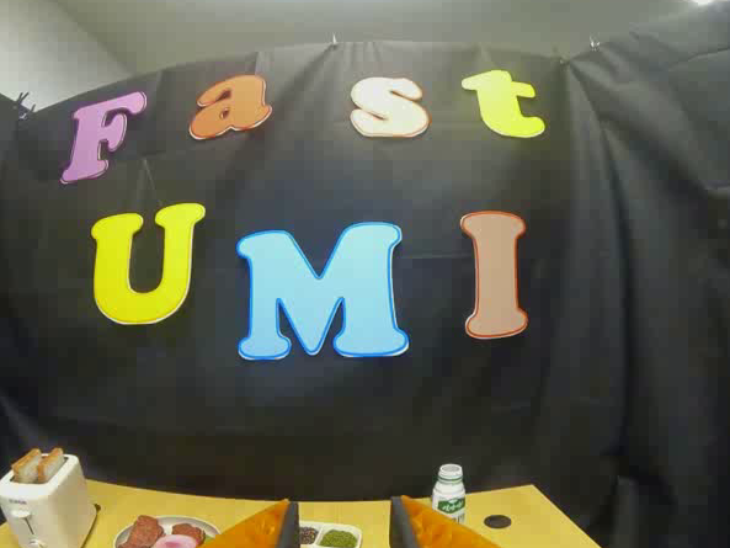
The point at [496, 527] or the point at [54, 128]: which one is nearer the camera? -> point at [496, 527]
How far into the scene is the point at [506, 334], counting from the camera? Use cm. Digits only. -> 78
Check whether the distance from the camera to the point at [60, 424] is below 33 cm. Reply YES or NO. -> NO
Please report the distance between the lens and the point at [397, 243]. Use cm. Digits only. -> 80
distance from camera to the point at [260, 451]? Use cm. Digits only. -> 73
